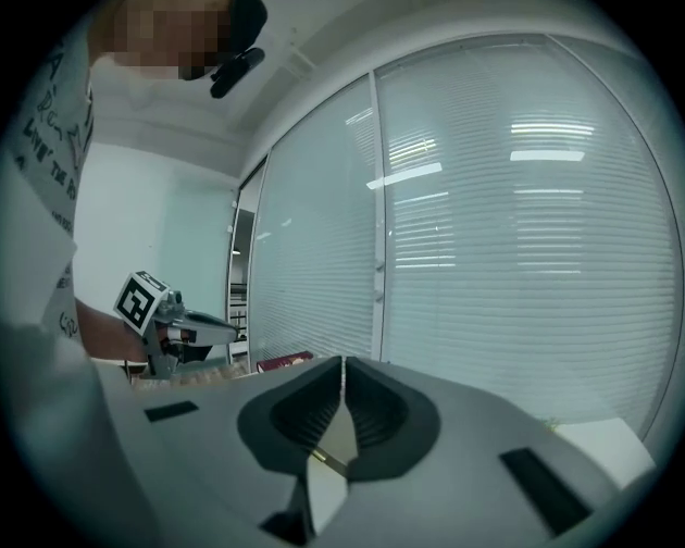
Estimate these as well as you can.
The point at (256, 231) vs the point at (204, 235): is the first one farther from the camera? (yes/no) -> no
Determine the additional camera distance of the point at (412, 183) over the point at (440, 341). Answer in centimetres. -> 7.3 cm
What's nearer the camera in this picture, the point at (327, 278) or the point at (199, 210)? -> the point at (327, 278)
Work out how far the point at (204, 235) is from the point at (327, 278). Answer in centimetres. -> 183.4 cm
